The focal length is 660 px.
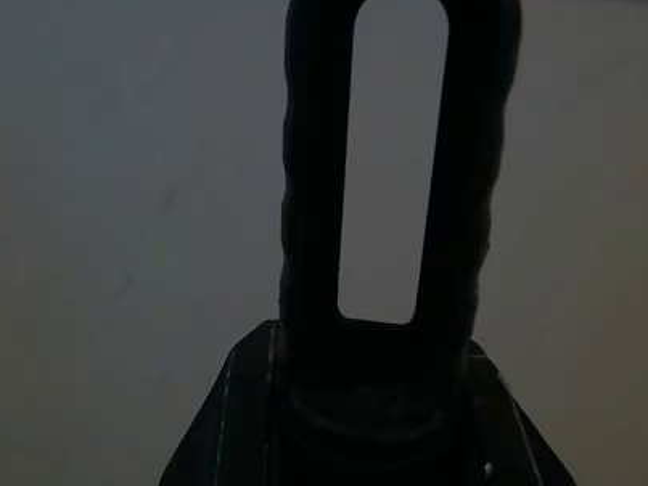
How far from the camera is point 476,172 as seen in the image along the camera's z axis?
7.1cm

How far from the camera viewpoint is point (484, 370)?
86 mm

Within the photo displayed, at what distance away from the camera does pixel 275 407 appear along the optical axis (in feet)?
0.257

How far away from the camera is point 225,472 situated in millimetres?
68

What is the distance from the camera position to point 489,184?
0.072 m

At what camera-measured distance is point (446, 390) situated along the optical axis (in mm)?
78

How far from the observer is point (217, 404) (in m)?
0.078

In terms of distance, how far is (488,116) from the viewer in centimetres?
6.9

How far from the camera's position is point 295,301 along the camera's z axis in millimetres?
77
